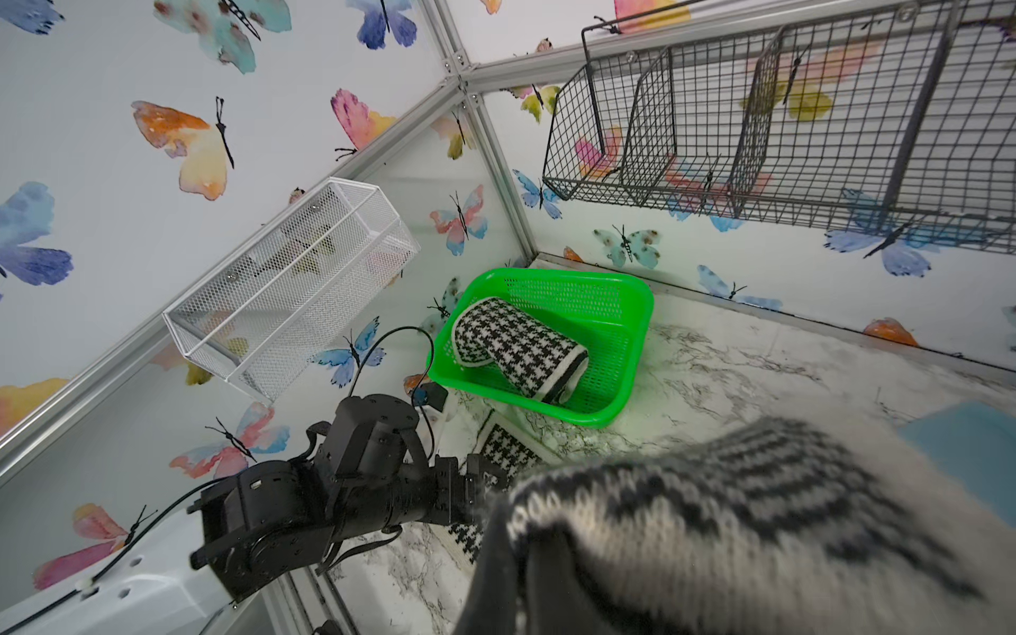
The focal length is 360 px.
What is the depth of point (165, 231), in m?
0.455
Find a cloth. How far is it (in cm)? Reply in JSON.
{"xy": [541, 360], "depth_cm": 57.3}
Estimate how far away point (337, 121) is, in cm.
55.8
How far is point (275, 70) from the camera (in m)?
0.490
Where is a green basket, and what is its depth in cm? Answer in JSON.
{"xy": [598, 307], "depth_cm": 66.9}
